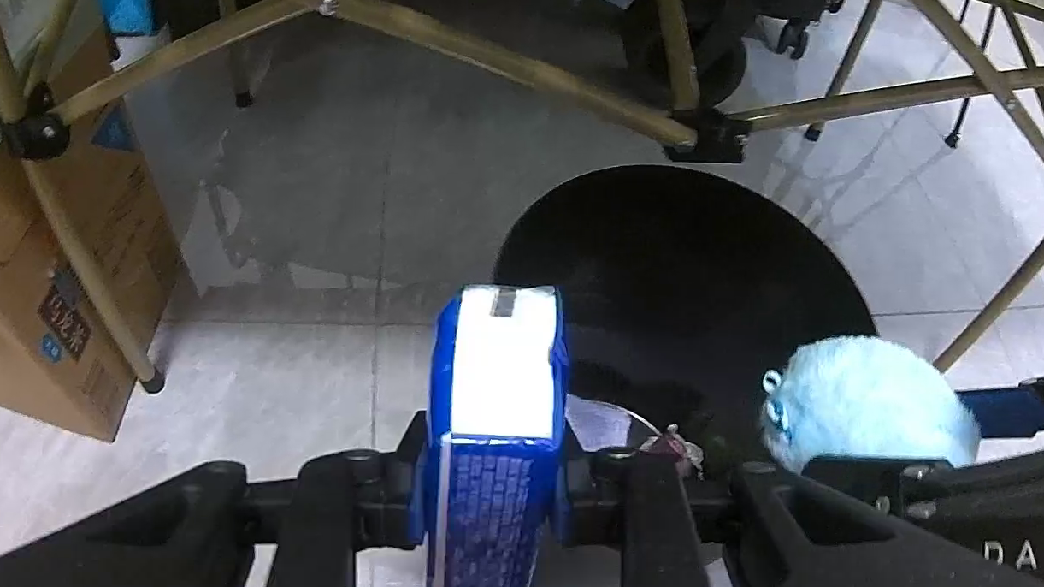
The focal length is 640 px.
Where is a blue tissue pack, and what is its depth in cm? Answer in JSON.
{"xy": [496, 449], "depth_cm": 10.5}
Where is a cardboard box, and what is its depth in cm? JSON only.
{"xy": [26, 295], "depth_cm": 36.1}
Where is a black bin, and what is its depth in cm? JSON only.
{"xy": [684, 295], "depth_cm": 43.6}
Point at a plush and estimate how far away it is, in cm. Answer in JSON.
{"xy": [868, 411], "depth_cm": 17.2}
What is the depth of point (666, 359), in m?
0.49
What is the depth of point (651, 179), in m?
0.37
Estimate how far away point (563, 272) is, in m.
0.41
